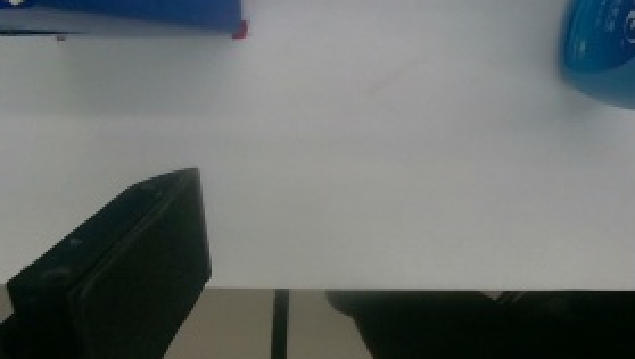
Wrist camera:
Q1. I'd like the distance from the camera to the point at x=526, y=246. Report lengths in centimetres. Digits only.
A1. 27.3

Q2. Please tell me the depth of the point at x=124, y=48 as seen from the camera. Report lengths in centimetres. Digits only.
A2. 27.0

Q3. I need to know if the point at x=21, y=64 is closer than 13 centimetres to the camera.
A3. No.

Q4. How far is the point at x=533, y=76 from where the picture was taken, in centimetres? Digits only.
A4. 25.3

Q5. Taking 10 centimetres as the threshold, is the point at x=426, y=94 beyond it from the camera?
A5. Yes.

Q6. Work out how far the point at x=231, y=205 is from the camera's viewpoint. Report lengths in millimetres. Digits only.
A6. 285

